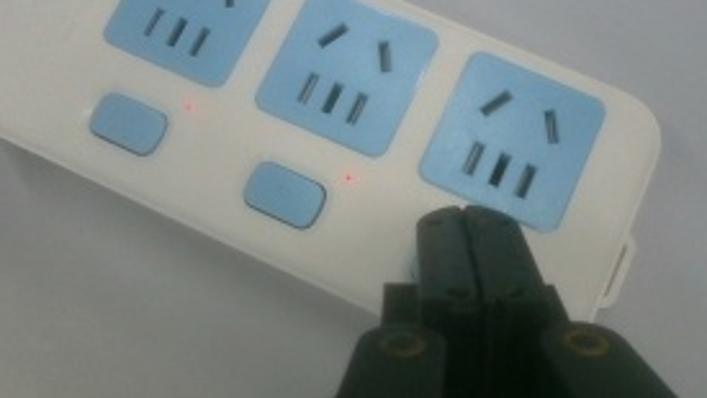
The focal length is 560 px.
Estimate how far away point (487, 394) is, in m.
0.080
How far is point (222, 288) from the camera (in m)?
0.155
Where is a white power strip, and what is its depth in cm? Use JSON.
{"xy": [294, 111], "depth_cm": 13.1}
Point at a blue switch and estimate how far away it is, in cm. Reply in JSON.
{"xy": [284, 193], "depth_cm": 12.9}
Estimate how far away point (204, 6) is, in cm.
13.7
